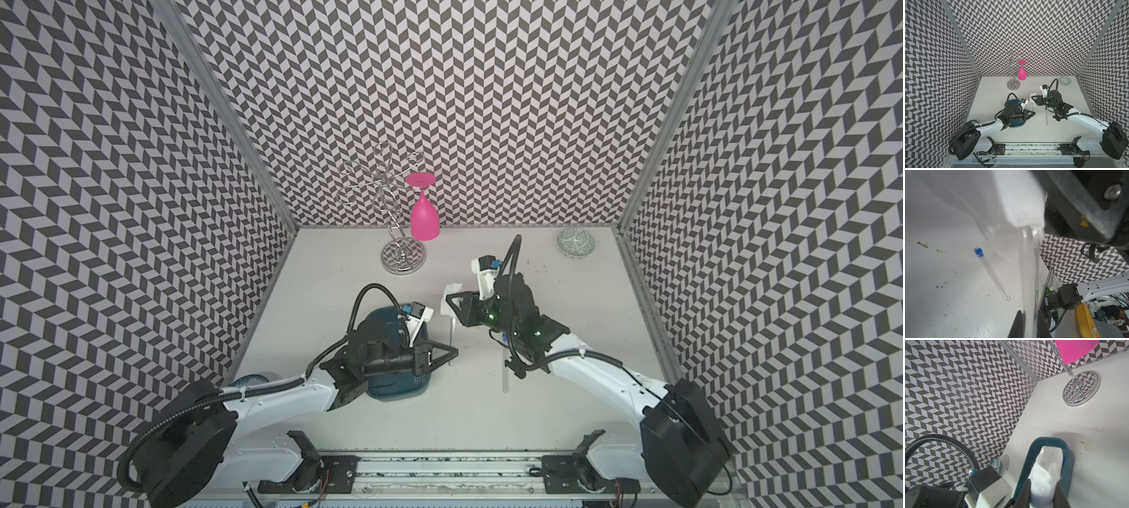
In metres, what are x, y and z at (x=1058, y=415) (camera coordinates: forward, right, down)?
(0.405, 0.179, -0.033)

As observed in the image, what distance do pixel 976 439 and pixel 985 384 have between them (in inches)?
11.67

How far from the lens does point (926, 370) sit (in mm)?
508

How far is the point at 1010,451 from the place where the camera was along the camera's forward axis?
0.575 metres

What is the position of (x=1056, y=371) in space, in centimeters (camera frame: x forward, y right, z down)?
(56.8, 23.4, -29.2)

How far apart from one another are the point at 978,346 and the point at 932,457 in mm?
568

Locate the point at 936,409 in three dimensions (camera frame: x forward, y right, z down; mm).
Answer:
(536, -362, -60)

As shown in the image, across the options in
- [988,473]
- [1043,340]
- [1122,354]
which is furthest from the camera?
[1043,340]

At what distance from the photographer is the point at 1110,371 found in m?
0.304

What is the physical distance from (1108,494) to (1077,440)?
145 millimetres

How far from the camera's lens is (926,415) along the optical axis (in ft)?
1.722

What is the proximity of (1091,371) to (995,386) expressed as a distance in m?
0.505

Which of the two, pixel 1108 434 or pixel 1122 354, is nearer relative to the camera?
pixel 1108 434

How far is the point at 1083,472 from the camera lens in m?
0.238

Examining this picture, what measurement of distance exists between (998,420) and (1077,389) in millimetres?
480

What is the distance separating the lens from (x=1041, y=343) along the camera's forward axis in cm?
50.1

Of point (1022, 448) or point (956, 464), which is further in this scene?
point (956, 464)

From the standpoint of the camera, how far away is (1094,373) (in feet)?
1.115

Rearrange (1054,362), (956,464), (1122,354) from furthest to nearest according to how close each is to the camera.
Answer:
(956,464), (1054,362), (1122,354)

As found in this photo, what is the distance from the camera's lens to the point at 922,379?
1.660 feet

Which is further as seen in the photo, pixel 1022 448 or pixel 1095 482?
pixel 1022 448

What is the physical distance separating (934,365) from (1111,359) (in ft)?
2.404

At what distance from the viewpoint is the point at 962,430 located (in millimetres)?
592
